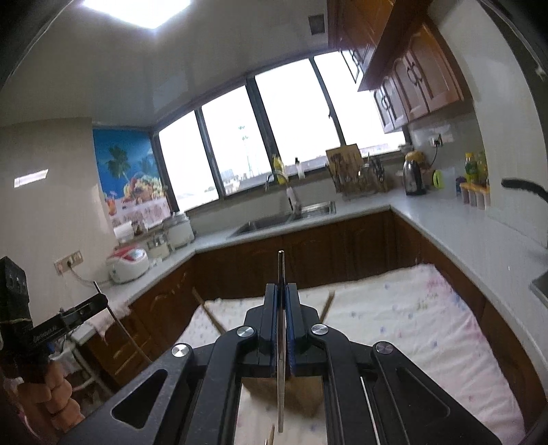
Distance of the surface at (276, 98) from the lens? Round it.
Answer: 174 centimeters
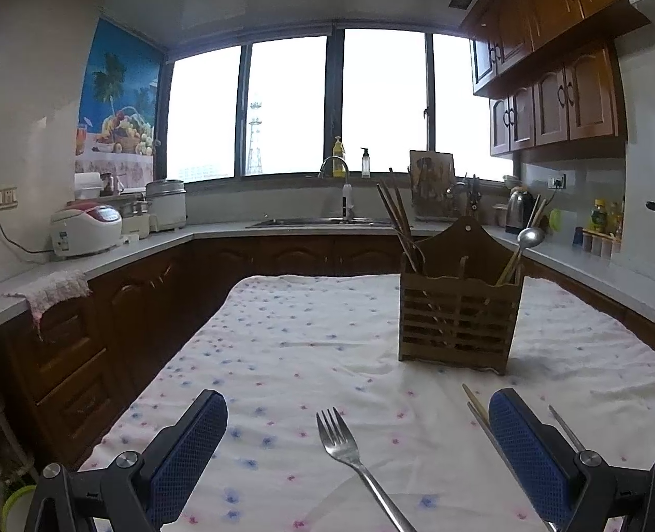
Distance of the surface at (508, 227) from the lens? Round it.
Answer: 144 centimeters
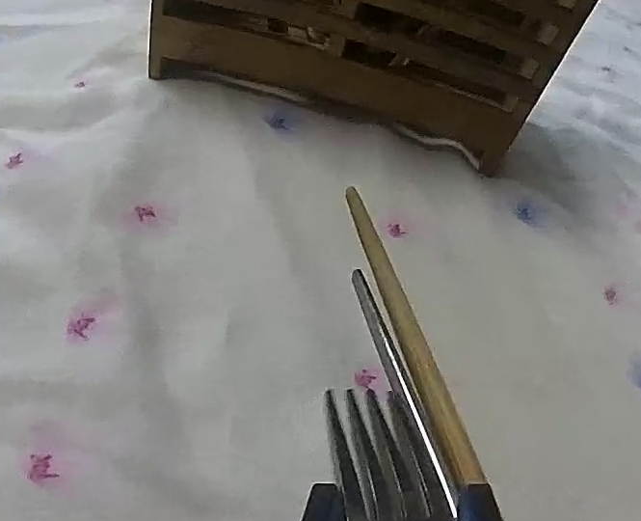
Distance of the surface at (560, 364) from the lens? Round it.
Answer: 16 centimeters
